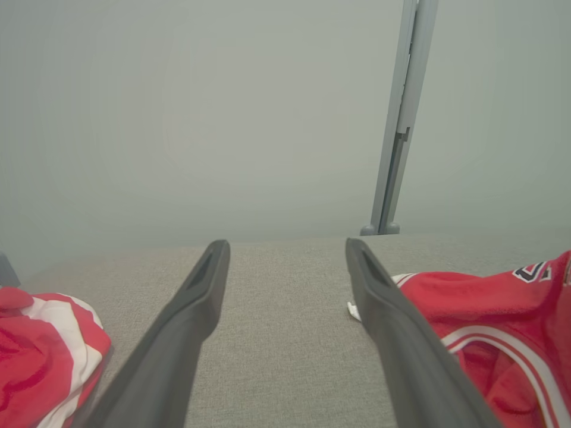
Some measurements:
* **camera depth of the spot at [35, 375]:** 0.231 meters
* **Euclidean the spot at [35, 375]–the spot at [286, 223]:** 0.593 meters
* **the spot at [336, 197] camera depth:** 0.761 meters
* **line length the spot at [399, 228] to the spot at [524, 182]:** 0.375 meters
* **extra depth of the spot at [426, 167] over the spot at [209, 32]:** 0.184 meters
* **the spot at [399, 228] depth:** 0.835 meters
* **sensor-to-spot at [286, 223] distance:** 0.774 meters
